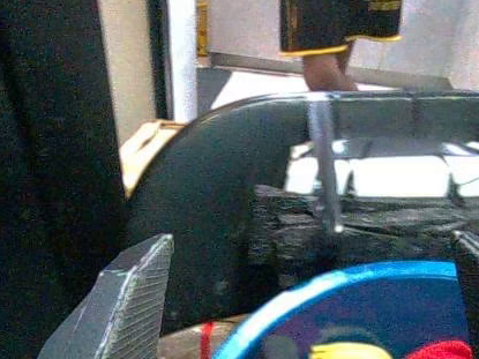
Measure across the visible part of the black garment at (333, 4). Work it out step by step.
Physical span ≈ 29.2 cm
Endpoints: (281, 4), (401, 4)
Span in the image = 401 − 281 = 120 px
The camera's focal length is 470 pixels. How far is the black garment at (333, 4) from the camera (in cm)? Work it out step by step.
Depth = focal length × physical span / span in the image = 470 × 29.2 / 120 = 114.4 cm
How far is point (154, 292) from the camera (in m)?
0.096
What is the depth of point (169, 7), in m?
0.956
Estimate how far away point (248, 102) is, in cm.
36.7
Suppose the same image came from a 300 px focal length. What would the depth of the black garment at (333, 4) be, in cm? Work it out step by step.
Depth = focal length × physical span / span in the image = 300 × 29.2 / 120 = 73.0 cm
